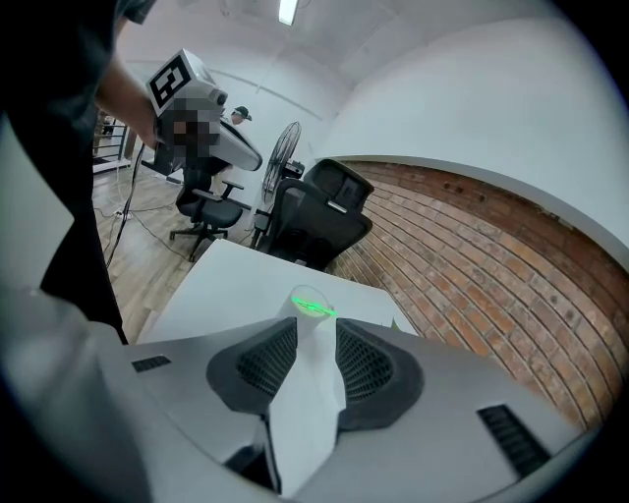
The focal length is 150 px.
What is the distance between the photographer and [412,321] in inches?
22.30

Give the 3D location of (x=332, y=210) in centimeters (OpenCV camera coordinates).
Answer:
(8.6, -17.8, 67.3)

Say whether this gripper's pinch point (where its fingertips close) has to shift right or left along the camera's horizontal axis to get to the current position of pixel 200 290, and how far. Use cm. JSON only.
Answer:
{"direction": "left", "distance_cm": 23.7}

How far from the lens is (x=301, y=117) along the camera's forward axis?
2213 mm

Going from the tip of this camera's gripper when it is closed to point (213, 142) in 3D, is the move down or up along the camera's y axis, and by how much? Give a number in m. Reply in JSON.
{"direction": "up", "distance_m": 0.188}

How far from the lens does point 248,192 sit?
2.468 meters

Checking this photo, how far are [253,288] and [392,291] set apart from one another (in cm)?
68.2

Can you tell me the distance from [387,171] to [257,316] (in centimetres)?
122.5

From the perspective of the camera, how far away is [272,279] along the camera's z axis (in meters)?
0.416

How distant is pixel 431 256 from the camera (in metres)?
0.581

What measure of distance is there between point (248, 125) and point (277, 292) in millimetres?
3058

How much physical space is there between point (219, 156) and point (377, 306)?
0.678 metres

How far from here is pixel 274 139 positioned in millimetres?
2290

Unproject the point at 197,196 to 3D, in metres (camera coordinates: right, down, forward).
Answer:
(-1.089, -0.485, 1.126)

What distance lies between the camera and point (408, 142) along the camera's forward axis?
699 millimetres

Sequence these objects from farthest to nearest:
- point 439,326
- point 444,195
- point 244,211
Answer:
point 244,211
point 444,195
point 439,326

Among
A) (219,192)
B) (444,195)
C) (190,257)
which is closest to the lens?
(444,195)

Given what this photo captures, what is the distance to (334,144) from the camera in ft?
5.984

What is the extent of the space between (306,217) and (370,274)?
0.526 m

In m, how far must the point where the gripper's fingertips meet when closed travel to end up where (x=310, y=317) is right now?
0.161

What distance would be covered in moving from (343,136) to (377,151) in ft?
3.417

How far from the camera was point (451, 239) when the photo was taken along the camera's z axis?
515 mm

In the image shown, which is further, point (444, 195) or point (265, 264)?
point (444, 195)

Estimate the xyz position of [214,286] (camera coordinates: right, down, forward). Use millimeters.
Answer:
(-227, 86, 297)

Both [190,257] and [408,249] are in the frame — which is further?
[190,257]

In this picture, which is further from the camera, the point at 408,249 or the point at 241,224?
the point at 241,224

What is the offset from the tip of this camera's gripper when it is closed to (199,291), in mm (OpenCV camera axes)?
(-239, 37, 157)
